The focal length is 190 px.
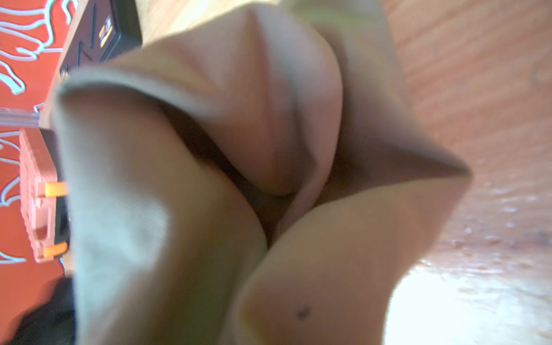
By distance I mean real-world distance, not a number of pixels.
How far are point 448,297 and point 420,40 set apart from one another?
0.406 ft

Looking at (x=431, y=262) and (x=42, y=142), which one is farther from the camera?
(x=42, y=142)

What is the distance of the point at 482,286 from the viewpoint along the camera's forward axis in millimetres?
92

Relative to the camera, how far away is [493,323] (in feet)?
0.298

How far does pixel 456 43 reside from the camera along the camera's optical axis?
92 mm

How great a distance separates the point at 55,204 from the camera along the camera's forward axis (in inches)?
17.08

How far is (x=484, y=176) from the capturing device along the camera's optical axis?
0.090 meters

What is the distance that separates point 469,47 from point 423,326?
0.134m

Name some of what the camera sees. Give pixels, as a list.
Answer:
- skirts (268, 179)

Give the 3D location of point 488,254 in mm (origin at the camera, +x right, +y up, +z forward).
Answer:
(102, -37, 90)

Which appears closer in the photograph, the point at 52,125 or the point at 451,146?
the point at 451,146

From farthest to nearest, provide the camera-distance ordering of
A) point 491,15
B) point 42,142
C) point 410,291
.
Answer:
1. point 42,142
2. point 410,291
3. point 491,15

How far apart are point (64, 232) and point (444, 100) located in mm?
740

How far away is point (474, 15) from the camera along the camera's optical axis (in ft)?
0.288

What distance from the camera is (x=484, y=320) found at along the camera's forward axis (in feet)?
0.303

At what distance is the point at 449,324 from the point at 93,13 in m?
0.468

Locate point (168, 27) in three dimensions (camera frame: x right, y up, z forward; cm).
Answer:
(-11.7, 15.1, 22.1)

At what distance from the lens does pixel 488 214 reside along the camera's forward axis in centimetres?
8.9
